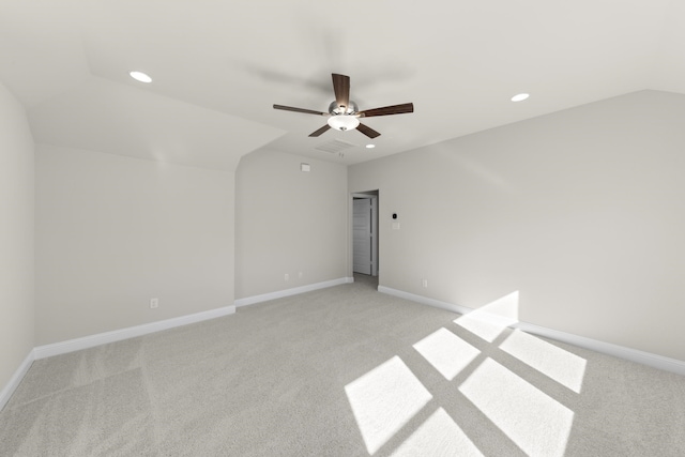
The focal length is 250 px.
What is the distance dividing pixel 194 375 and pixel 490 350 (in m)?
2.93

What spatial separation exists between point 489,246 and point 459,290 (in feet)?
2.66

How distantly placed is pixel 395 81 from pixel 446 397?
268cm

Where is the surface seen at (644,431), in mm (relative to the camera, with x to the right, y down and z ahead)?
(1954, 1314, 1618)

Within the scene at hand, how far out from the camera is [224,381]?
84.8 inches

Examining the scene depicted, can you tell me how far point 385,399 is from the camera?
1.92m

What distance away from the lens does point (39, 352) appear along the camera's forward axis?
2.52 metres

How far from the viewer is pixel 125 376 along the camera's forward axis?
223cm

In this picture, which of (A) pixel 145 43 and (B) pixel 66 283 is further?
(B) pixel 66 283

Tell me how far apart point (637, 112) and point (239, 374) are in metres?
4.53

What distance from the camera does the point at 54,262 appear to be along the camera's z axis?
2617 mm

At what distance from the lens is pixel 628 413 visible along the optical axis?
1.77 metres

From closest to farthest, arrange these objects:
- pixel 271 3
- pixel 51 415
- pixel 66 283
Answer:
pixel 271 3 < pixel 51 415 < pixel 66 283

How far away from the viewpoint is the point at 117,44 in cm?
177

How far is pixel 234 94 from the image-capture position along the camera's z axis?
8.08ft

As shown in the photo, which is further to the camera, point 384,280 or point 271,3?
point 384,280

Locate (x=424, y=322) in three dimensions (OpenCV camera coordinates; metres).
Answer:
(1.12, 1.29, 3.43)

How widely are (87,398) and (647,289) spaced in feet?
16.3

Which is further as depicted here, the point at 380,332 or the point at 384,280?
the point at 384,280

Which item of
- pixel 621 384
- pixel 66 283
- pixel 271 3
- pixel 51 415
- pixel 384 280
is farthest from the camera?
pixel 384 280

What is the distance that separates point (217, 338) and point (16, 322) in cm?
161

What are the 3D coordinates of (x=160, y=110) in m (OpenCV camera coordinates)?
(-1.90, -1.22, 2.60)

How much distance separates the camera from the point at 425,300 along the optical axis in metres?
4.26
